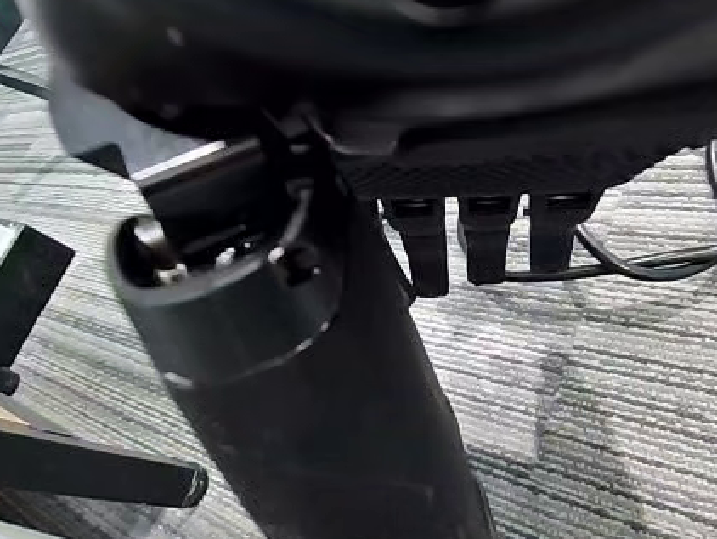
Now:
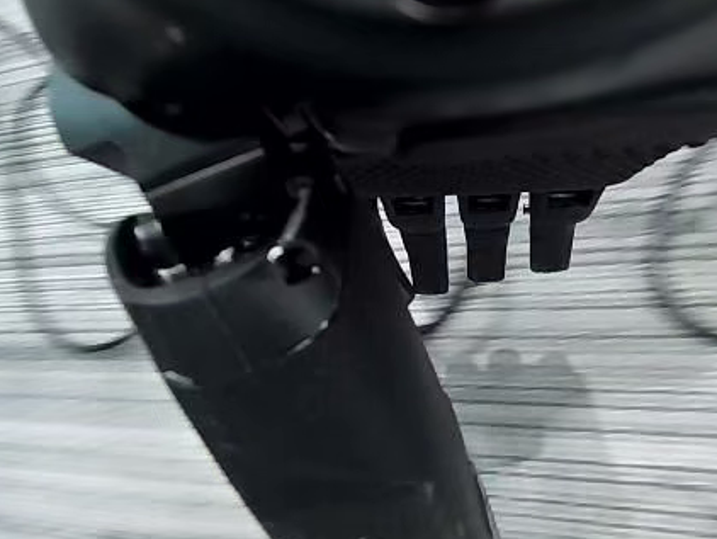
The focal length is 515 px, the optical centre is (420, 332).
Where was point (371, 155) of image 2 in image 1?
on the gripper
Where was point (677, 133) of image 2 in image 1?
on the gripper
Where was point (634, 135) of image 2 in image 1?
on the gripper
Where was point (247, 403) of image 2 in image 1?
on the gripper
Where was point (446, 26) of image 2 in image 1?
on the gripper
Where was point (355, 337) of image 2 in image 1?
on the gripper
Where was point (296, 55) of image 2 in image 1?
on the gripper
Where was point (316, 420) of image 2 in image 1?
on the gripper
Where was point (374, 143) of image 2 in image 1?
on the gripper
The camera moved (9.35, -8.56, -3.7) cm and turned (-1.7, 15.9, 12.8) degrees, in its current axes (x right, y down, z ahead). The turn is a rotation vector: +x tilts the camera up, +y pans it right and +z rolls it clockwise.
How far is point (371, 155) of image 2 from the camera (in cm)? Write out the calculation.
Match in image 1: it moves with the camera, so can't triangulate
Estimated depth ≈ 5.7 cm
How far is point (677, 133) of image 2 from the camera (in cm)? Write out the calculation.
Match in image 1: it moves with the camera, so can't triangulate
Estimated depth ≈ 5.5 cm
